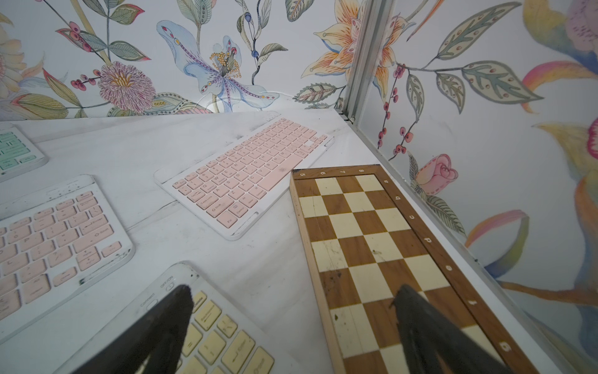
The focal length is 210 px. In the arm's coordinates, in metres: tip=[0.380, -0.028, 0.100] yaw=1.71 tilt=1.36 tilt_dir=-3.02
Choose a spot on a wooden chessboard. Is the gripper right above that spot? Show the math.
Wooden chessboard: pixel (372, 248)
Where the gripper would land: (284, 358)
Error right in the image ≈ 0.075 m
Error up in the image ≈ 0.068 m
Image right, in the arm's axes = (cos(yaw), sin(yaw)) = (cos(1.71), sin(1.71)) = (-0.139, 0.990)
Image up, in the arm's axes = (-sin(yaw), cos(yaw)) = (-0.990, -0.139)
Move = error right × image right + error up × image up = 0.075 × (-0.139, 0.990) + 0.068 × (-0.990, -0.139) = (-0.078, 0.065) m
Goal = tip + move = (0.380, -0.028) + (-0.078, 0.065) = (0.302, 0.037) m
Distance to move = √((-0.078)² + 0.065²) = 0.102 m
Lined up (within 0.02 m)? 0.102 ≥ 0.02, so no
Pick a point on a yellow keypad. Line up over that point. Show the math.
Yellow keypad: pixel (212, 346)
Where the gripper would land: (284, 358)
Error right in the image ≈ -0.052 m
Error up in the image ≈ 0.004 m
Image right, in the arm's axes = (cos(yaw), sin(yaw)) = (cos(1.71), sin(1.71)) = (-0.139, 0.990)
Image up, in the arm's axes = (-sin(yaw), cos(yaw)) = (-0.990, -0.139)
Move = error right × image right + error up × image up = -0.052 × (-0.139, 0.990) + 0.004 × (-0.990, -0.139) = (0.003, -0.052) m
Goal = tip + move = (0.380, -0.028) + (0.003, -0.052) = (0.383, -0.080) m
Distance to move = √(0.003² + (-0.052)²) = 0.052 m
Lined up already (within 0.02 m)? 0.052 ≥ 0.02, so no
